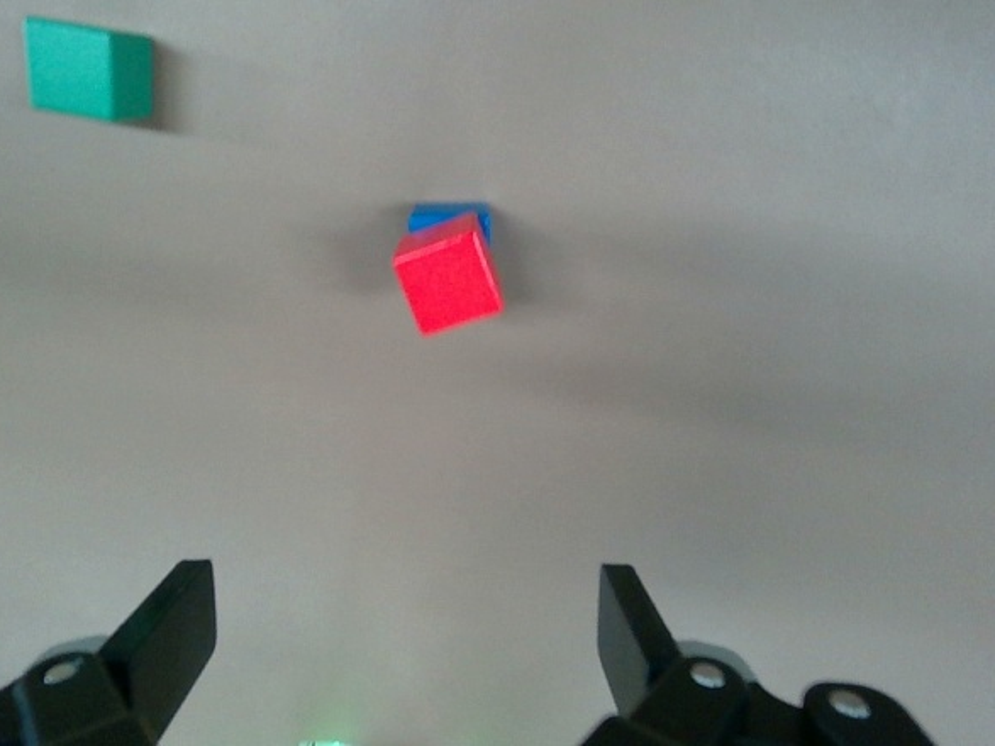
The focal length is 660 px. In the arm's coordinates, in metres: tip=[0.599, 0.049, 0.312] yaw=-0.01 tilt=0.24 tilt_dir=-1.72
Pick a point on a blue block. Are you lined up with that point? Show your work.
Blue block: at (428, 217)
Going straight down, the gripper lands at: (446, 313)
Error right in the image ~ -0.012 m
Error up in the image ~ 0.044 m
Image right, in the arm's axes = (cos(yaw), sin(yaw)) = (cos(-0.01), sin(-0.01)) = (1.000, -0.010)
Image up, in the arm's axes = (-sin(yaw), cos(yaw)) = (0.010, 1.000)
Move = error right * image right + error up * image up = -0.012 * (1.000, -0.010) + 0.044 * (0.010, 1.000) = (-0.012, 0.044) m
Goal = tip + move = (0.599, 0.049) + (-0.012, 0.044) = (0.587, 0.093) m
Length of the move = sqrt((-0.012)**2 + 0.044**2) = 0.046 m
Lined up (within 0.02 m)? 0.046 >= 0.02, so no
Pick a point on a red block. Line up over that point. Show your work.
Red block: at (446, 275)
Going straight down, the gripper lands at: (446, 313)
Error right in the image ~ 0.001 m
Error up in the image ~ 0.022 m
Image right, in the arm's axes = (cos(yaw), sin(yaw)) = (cos(-0.01), sin(-0.01)) = (1.000, -0.010)
Image up, in the arm's axes = (-sin(yaw), cos(yaw)) = (0.010, 1.000)
Move = error right * image right + error up * image up = 0.001 * (1.000, -0.010) + 0.022 * (0.010, 1.000) = (0.001, 0.022) m
Goal = tip + move = (0.599, 0.049) + (0.001, 0.022) = (0.600, 0.071) m
Length of the move = sqrt(0.001**2 + 0.022**2) = 0.022 m
Lined up before moving (within 0.02 m)? 0.022 >= 0.02, so no
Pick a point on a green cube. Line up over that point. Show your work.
Green cube: at (88, 70)
Going straight down, the gripper lands at: (446, 313)
Error right in the image ~ -0.201 m
Error up in the image ~ 0.131 m
Image right, in the arm's axes = (cos(yaw), sin(yaw)) = (cos(-0.01), sin(-0.01)) = (1.000, -0.010)
Image up, in the arm's axes = (-sin(yaw), cos(yaw)) = (0.010, 1.000)
Move = error right * image right + error up * image up = -0.201 * (1.000, -0.010) + 0.131 * (0.010, 1.000) = (-0.200, 0.133) m
Goal = tip + move = (0.599, 0.049) + (-0.200, 0.133) = (0.399, 0.182) m
Length of the move = sqrt((-0.200)**2 + 0.133**2) = 0.240 m
Lined up before moving (within 0.02 m)? 0.240 >= 0.02, so no
